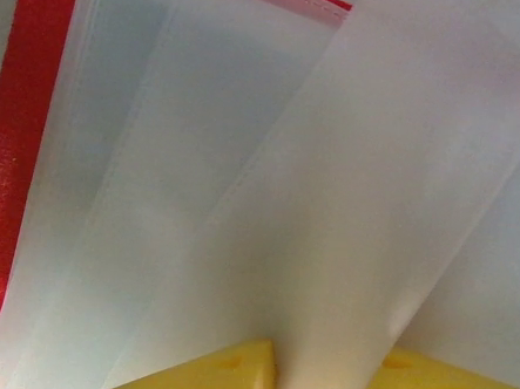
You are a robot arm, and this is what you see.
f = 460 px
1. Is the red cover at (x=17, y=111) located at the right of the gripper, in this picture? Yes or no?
no
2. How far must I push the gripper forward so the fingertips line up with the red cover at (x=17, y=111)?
approximately 1.5 centimeters
